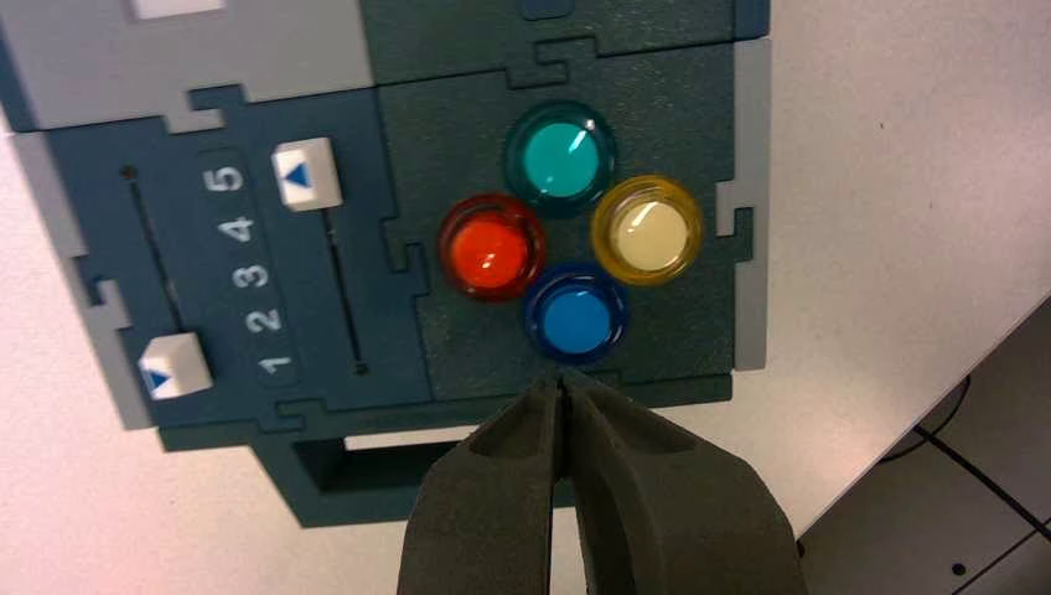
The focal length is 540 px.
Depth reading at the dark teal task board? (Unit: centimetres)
Measured from the camera, the dark teal task board is 16.4 cm away.

